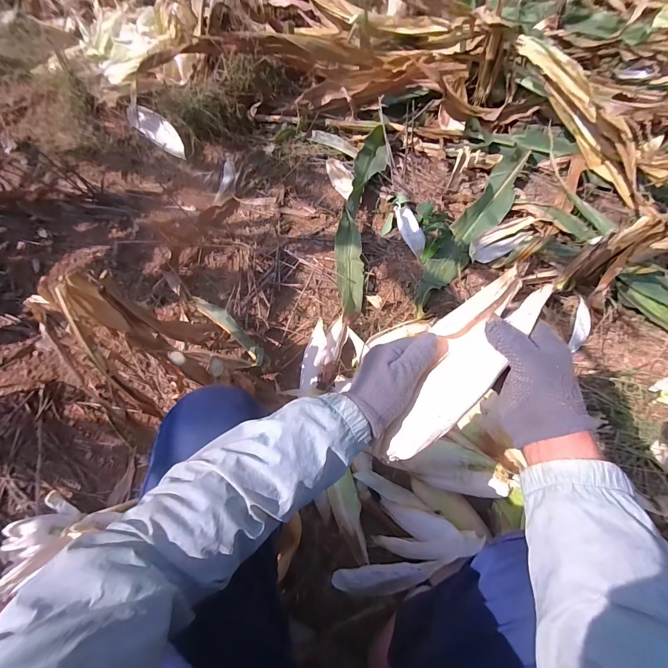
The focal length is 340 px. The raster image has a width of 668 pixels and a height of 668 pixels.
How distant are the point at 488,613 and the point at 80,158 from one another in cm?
149.2

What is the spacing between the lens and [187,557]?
0.232 meters

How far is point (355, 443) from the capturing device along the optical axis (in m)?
0.302

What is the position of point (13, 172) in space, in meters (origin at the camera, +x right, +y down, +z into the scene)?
(-1.012, -0.508, 1.074)

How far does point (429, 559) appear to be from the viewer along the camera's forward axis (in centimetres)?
57.8

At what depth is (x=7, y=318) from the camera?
91.8cm

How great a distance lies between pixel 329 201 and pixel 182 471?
3.001ft

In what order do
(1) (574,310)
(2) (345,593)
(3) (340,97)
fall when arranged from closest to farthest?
(2) (345,593) < (1) (574,310) < (3) (340,97)

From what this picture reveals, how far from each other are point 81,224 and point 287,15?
4.117ft

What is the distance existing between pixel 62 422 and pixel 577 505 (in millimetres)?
912

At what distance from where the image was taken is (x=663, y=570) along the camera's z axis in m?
0.216

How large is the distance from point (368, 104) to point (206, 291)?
85.9 centimetres

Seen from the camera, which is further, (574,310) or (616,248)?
(574,310)

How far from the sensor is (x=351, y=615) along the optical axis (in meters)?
0.581

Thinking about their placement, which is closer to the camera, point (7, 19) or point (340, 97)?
point (340, 97)

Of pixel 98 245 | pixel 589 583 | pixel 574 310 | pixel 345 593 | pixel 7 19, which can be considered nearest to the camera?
pixel 589 583

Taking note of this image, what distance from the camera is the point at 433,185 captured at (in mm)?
1064

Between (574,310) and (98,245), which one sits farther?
(98,245)

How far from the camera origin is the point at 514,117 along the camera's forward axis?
1.188m

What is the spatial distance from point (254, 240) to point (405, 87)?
0.764 meters

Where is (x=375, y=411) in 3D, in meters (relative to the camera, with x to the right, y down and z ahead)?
(0.038, 0.070, 0.308)

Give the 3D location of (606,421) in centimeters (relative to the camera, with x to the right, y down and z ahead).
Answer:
(54.3, 17.5, 67.8)

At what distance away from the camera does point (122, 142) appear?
1113 millimetres
